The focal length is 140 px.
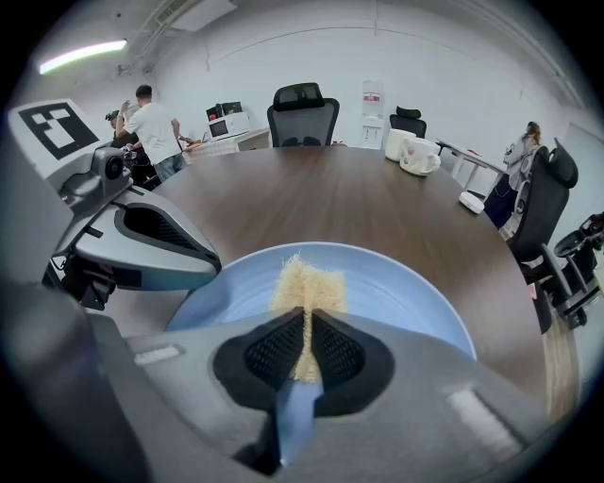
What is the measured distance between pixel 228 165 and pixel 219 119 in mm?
1658

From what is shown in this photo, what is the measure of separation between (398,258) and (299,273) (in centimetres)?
12.2

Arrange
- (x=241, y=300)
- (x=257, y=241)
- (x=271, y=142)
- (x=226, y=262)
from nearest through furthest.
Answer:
(x=241, y=300) < (x=226, y=262) < (x=257, y=241) < (x=271, y=142)

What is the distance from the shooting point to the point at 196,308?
105 mm

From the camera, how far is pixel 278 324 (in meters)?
0.078

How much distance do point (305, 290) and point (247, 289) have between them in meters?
0.058

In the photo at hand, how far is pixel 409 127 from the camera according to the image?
57.49 inches

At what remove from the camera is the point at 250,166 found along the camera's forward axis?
418 millimetres

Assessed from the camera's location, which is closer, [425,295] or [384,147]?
[425,295]

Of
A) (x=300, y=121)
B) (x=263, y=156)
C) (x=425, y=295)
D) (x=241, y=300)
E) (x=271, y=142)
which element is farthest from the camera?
(x=271, y=142)

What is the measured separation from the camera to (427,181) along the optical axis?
294 millimetres

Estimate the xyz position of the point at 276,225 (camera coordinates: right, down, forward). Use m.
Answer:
(-0.042, -0.017, 0.209)

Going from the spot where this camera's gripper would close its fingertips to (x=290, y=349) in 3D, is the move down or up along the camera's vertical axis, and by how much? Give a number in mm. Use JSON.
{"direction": "down", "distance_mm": 28}

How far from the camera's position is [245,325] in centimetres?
7.0

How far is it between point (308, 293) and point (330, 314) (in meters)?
0.030

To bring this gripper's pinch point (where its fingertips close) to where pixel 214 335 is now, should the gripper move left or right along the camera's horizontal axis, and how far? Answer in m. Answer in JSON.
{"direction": "left", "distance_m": 0.035}

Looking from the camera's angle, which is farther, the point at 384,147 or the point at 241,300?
the point at 384,147

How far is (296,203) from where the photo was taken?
0.247 m

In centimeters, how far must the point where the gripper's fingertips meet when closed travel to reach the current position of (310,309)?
1.4

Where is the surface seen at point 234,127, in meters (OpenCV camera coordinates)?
(-0.858, -1.340, 1.402)

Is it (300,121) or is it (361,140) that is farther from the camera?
(361,140)

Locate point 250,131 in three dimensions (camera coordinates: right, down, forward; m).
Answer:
(-0.745, -1.456, 1.646)

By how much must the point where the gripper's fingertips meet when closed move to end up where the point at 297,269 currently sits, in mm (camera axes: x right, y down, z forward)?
(1, -24, 19)

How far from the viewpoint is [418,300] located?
9.8 centimetres

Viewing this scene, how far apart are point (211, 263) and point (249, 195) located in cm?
21.2

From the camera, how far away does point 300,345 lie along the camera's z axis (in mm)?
101

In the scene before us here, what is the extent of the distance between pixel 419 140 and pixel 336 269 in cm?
43.1
